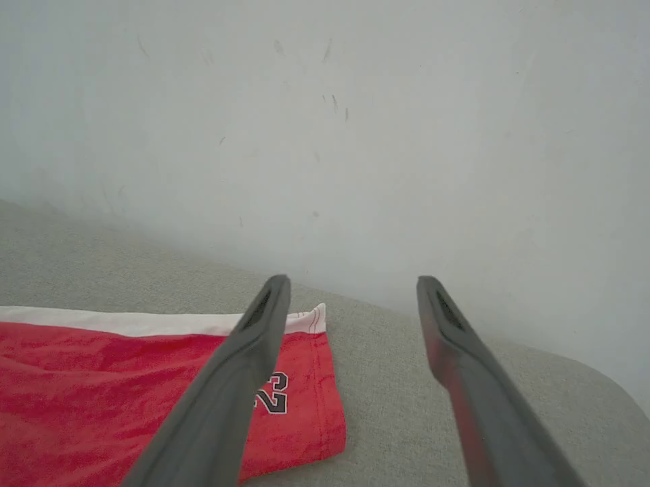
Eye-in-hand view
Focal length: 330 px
From where the picture was taken, the point at x=355, y=386 is about 29.6 cm away.
Relative to the camera, the point at x=391, y=143 sits at a depth of 43.3 cm.
The point at x=525, y=153 sits 39.3 cm from the camera.
The camera is separated from the point at x=430, y=201 by 45.6 cm.
In the comparison between the point at x=380, y=166 and the point at x=223, y=229, the closer to the camera is the point at x=380, y=166.
The estimated depth of the point at x=68, y=26 from the camera is 48.0 cm.
